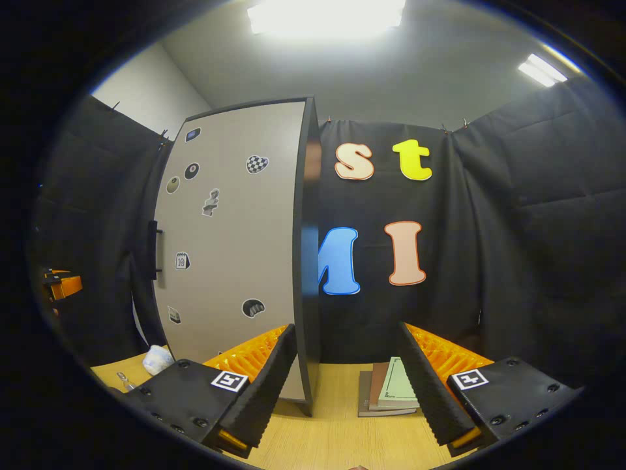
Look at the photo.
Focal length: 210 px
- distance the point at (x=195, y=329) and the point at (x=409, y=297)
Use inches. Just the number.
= 29.8
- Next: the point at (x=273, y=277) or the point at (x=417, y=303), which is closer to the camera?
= point at (x=273, y=277)
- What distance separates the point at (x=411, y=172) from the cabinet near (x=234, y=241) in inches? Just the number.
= 33.9
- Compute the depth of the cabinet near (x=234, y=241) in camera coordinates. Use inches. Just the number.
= 15.2
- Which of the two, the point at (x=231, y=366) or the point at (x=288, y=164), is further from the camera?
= point at (x=288, y=164)
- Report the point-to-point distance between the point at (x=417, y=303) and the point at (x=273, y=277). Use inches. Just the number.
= 25.3
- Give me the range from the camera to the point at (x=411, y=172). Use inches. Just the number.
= 34.4
